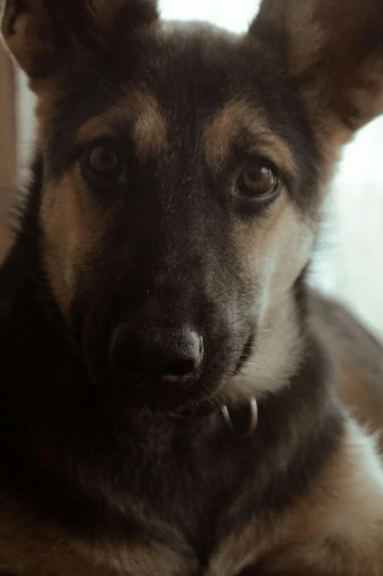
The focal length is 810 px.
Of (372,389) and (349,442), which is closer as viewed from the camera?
(349,442)

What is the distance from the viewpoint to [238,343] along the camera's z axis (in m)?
1.73

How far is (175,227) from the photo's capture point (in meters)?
1.67

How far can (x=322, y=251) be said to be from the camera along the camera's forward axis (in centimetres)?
215

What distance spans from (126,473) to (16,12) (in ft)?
3.64

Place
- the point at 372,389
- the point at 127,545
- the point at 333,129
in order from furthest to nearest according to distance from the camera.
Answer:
the point at 372,389 > the point at 333,129 > the point at 127,545

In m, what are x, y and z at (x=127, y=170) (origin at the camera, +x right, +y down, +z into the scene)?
(-0.14, -0.26, 1.79)

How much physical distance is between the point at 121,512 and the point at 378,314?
5.73 ft

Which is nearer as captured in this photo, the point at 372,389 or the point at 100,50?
the point at 100,50

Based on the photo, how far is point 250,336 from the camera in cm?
182

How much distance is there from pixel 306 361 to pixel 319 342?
10 centimetres

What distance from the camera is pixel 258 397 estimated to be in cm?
201

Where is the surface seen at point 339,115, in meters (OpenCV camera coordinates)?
(0.38, -0.44, 2.05)

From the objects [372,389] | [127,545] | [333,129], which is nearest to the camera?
[127,545]

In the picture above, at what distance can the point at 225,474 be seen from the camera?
186 centimetres

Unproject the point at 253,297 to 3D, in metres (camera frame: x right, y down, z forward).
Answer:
(0.14, 0.02, 1.81)

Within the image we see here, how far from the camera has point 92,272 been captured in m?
1.77

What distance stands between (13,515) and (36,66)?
1069 millimetres

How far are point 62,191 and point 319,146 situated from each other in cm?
65

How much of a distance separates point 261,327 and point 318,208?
1.12 ft

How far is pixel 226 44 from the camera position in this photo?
6.56ft

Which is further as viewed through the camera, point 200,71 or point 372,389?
point 372,389

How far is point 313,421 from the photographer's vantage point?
6.49 feet
